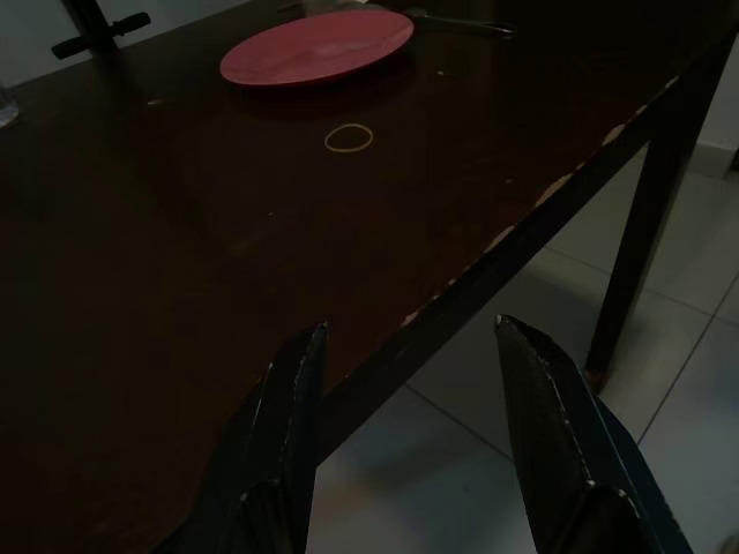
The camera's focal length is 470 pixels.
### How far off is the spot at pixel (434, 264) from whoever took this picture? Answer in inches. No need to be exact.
Around 10 in.

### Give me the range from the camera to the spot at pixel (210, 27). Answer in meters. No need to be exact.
Around 0.74 m.

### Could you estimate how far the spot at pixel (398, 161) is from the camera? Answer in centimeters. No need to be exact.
That's 33 cm.

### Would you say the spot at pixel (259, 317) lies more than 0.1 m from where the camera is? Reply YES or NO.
YES

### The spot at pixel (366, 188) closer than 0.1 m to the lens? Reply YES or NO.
NO

